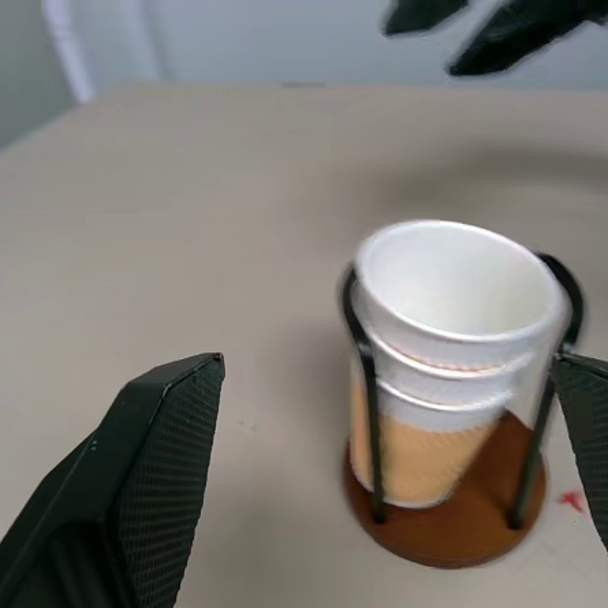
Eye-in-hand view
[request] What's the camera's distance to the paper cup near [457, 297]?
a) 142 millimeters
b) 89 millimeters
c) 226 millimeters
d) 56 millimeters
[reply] c)
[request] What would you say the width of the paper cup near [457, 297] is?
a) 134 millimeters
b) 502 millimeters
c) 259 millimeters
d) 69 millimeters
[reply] d)
